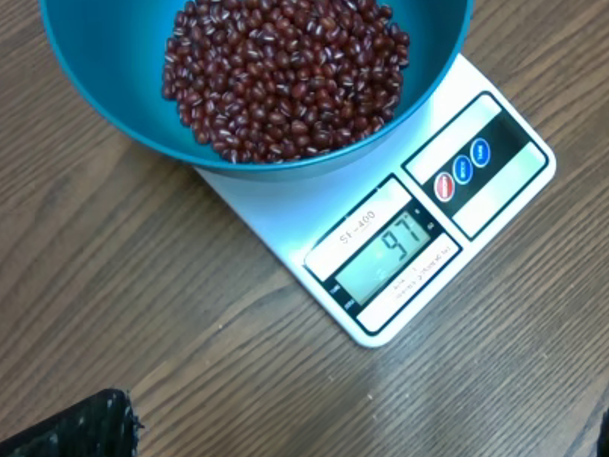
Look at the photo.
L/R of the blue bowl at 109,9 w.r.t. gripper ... left
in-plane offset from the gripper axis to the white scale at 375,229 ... right by 1 millimetre, down by 34 millimetres
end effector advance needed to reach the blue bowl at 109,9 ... 166 millimetres
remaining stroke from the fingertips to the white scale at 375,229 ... 164 millimetres
